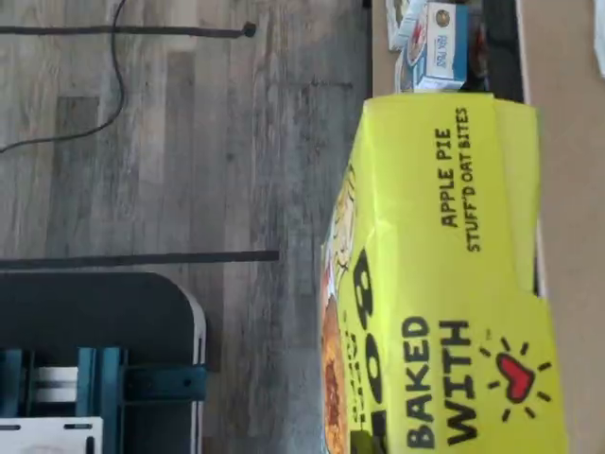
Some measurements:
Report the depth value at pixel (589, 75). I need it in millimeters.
369
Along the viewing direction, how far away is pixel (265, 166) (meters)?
1.11
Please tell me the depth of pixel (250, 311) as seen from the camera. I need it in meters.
1.05
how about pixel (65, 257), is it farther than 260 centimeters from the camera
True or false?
false
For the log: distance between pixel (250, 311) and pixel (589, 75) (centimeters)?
78
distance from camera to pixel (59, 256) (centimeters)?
106
